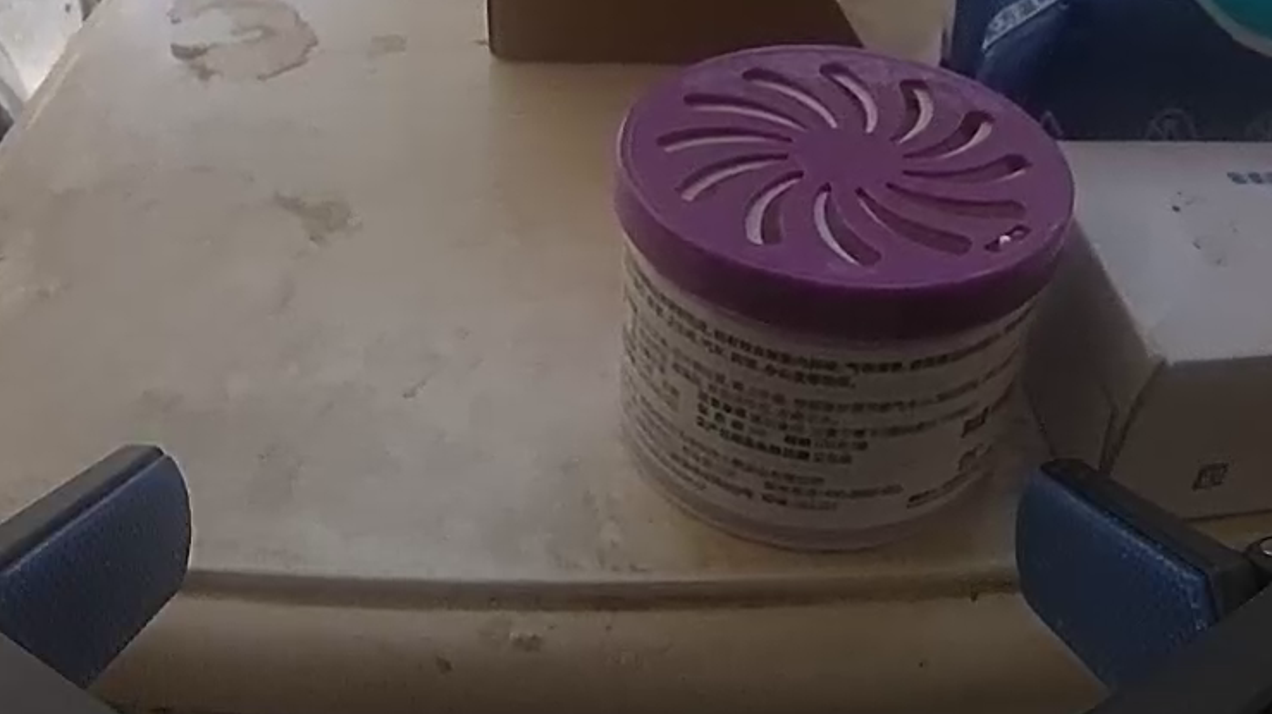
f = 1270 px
If paint floods the photo upward from the bottom, does the blue pack stay clear of it longer than the purple canister?
Answer: yes
If a laser dot intended for the purple canister fell on the blue pack, would the dot be off to the left or right of where it should be?
Answer: right
Which direction, left or right, would the blue pack need to go to end up on the other side of the purple canister as seen by the camera?
Answer: left
If the photo were flipped upside down, which of the purple canister or the blue pack would end up nearer the bottom edge?
Answer: the blue pack
